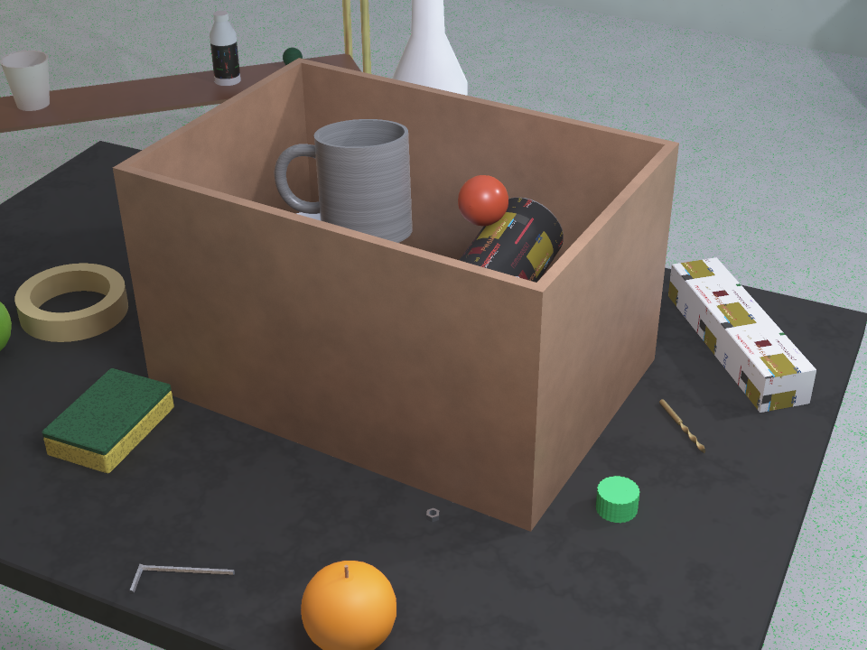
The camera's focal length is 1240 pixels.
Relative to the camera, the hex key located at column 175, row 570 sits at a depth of 921 millimetres.
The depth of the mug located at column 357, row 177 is 970 millimetres.
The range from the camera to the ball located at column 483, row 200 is 1022 millimetres.
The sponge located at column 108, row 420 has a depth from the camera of 1032 millimetres.
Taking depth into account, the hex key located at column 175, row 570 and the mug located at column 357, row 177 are 330 millimetres apart.
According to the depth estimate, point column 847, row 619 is 1710 millimetres from the camera.
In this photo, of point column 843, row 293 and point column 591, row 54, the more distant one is point column 591, row 54.
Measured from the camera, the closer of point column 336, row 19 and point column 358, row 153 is point column 358, row 153.
